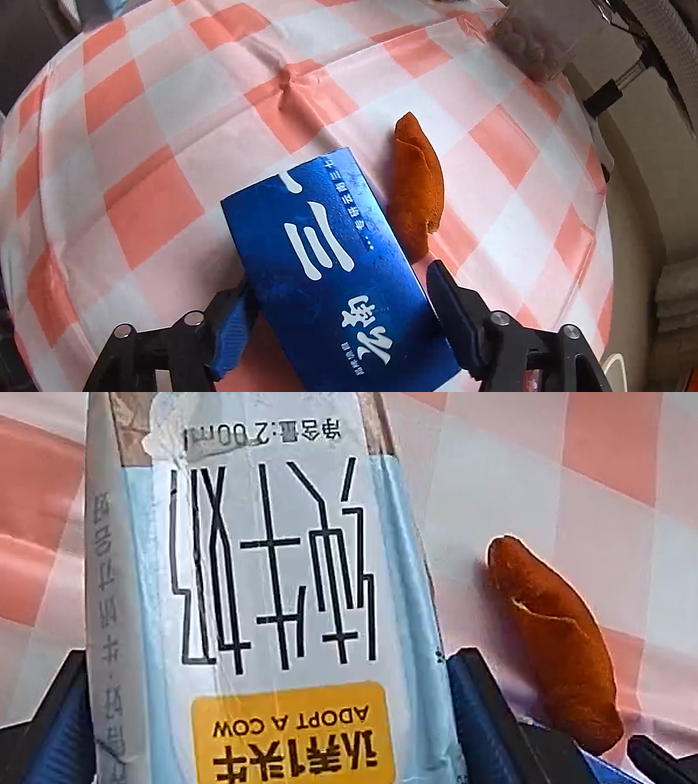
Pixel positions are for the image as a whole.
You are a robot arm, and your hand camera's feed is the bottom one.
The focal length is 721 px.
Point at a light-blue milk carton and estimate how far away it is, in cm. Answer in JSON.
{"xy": [266, 652], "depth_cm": 9.8}
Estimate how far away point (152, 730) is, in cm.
9.1
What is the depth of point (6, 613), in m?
0.190
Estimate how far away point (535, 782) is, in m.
0.082
